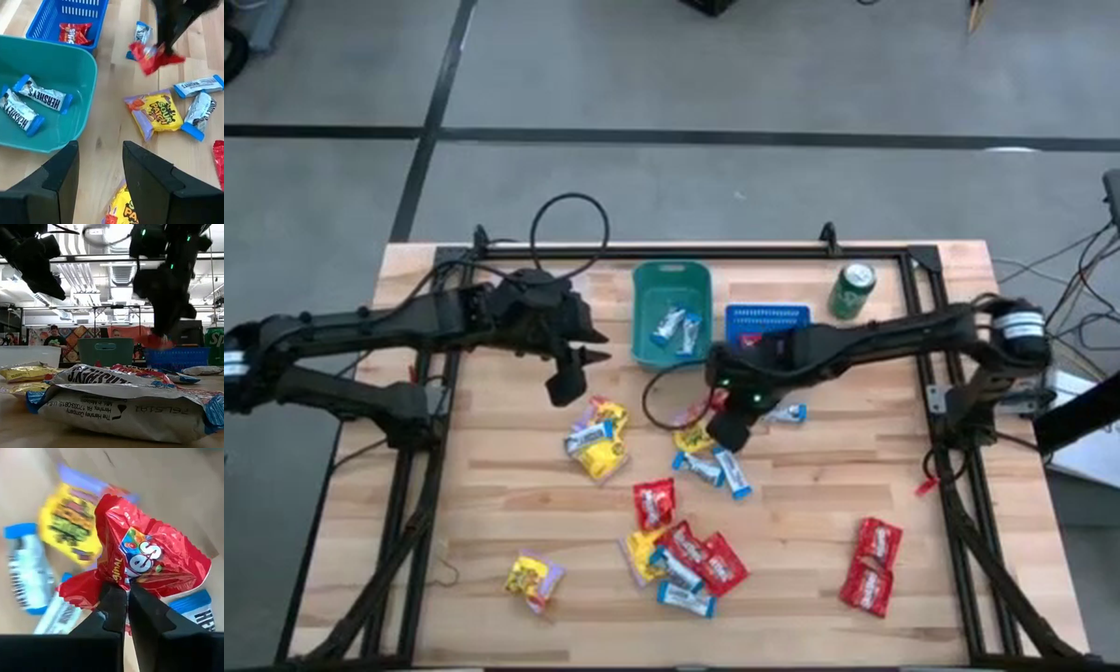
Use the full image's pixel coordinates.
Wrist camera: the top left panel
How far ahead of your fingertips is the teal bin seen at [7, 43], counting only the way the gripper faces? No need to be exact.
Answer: 8 in
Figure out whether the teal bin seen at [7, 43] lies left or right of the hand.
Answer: left
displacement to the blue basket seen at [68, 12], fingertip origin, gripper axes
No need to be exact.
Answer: 2 in to the left / 4 in up / 14 in forward
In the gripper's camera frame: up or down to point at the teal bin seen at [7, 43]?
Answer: up
